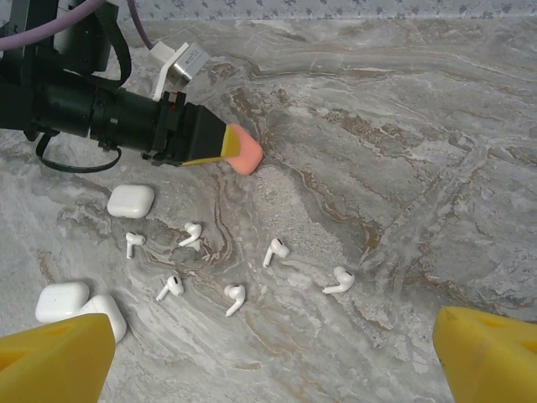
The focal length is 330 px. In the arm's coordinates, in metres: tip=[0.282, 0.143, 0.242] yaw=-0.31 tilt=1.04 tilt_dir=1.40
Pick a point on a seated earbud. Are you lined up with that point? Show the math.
Seated earbud: at (346, 277)
Where the gripper would land if lowered vertically: (335, 380)
Offset right in the picture ≈ 0.020 m
Offset up in the picture ≈ 0.086 m
Picture right, in the arm's axes = (cos(yaw), sin(yaw)) = (cos(-0.31), sin(-0.31)) = (0.952, -0.305)
Picture up, in the arm's axes = (-sin(yaw), cos(yaw)) = (0.305, 0.952)
Move = offset right · picture right + offset up · picture up = 0.020 · (0.952, -0.305) + 0.086 · (0.305, 0.952) = (0.045, 0.076) m
New position = tip + move = (0.282, 0.143) + (0.045, 0.076) = (0.327, 0.219) m
Distance to move = √(0.045² + 0.076²) = 0.088 m
Lined up (within 0.02 m)? 0.088 ≥ 0.02, so no
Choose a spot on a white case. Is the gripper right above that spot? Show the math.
White case: at (131, 201)
Where the gripper would land if lowered vertically: (335, 380)
Offset right in the picture ≈ -0.230 m
Offset up in the picture ≈ 0.203 m
Picture right, in the arm's axes = (cos(yaw), sin(yaw)) = (cos(-0.31), sin(-0.31)) = (0.952, -0.305)
Picture up, in the arm's axes = (-sin(yaw), cos(yaw)) = (0.305, 0.952)
Move = offset right · picture right + offset up · picture up = -0.230 · (0.952, -0.305) + 0.203 · (0.305, 0.952) = (-0.157, 0.263) m
New position = tip + move = (0.282, 0.143) + (-0.157, 0.263) = (0.125, 0.406) m
Distance to move = √((-0.157)² + 0.263²) = 0.306 m
Lined up (within 0.02 m)? 0.306 ≥ 0.02, so no
